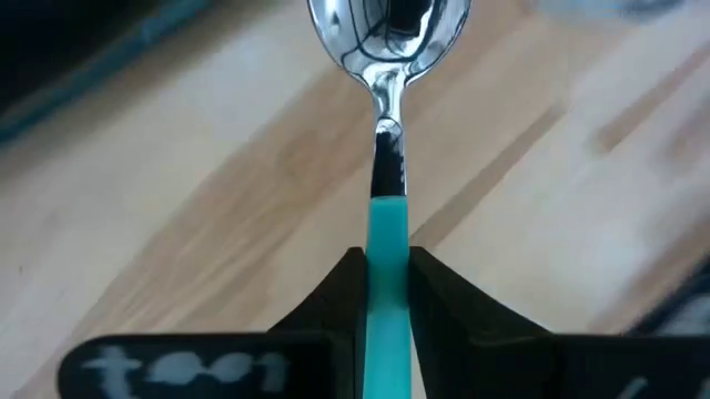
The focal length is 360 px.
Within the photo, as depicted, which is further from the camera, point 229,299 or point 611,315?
point 611,315

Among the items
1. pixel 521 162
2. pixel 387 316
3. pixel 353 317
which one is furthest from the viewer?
pixel 521 162

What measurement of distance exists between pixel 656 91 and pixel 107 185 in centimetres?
30.6

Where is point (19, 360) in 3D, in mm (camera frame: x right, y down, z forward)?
(-170, 79, 179)

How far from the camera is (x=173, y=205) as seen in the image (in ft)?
0.586

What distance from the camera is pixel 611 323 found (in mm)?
235

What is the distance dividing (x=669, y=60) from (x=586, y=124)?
63mm

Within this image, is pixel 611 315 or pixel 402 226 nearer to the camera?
pixel 402 226

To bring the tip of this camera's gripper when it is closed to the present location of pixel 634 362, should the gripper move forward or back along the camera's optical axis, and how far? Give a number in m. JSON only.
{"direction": "back", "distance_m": 0.073}

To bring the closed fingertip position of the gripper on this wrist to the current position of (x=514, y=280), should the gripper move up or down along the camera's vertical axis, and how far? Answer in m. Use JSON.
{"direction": "down", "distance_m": 0.028}

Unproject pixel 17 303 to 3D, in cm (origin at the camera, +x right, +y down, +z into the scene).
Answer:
(-16.7, 4.9, 17.4)

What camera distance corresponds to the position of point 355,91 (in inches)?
7.20

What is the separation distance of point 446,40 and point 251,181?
121 millimetres

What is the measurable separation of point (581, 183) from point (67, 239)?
280mm

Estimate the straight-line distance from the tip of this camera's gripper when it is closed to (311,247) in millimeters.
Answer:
92

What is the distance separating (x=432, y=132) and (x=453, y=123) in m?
0.013

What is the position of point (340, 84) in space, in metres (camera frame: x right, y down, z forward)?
(-0.009, -0.060, 0.181)

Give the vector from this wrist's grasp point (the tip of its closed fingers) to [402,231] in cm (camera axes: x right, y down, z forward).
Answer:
(0.2, -1.1, -1.1)

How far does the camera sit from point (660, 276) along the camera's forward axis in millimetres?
235

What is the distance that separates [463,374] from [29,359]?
0.223 metres

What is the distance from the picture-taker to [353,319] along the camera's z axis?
0.065 m

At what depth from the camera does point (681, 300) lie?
23.0cm

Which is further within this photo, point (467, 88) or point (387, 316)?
point (467, 88)

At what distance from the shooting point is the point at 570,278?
0.733ft

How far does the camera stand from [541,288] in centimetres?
22.1

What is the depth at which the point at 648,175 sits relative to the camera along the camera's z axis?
220 millimetres

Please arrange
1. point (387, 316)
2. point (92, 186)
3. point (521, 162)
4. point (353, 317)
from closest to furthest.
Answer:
1. point (353, 317)
2. point (387, 316)
3. point (92, 186)
4. point (521, 162)
